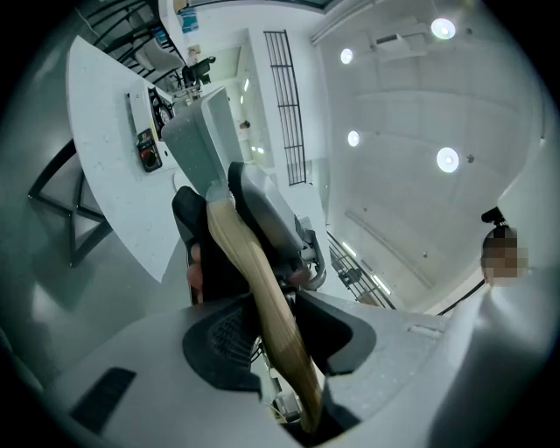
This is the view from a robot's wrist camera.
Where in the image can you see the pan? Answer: I can't find the pan in this picture.
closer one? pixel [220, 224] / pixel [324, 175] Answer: Pixel [220, 224]
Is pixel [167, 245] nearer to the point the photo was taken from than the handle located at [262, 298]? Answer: Nope
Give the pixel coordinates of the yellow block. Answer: This photo doesn't show any yellow block.
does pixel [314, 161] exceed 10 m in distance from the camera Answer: Nope
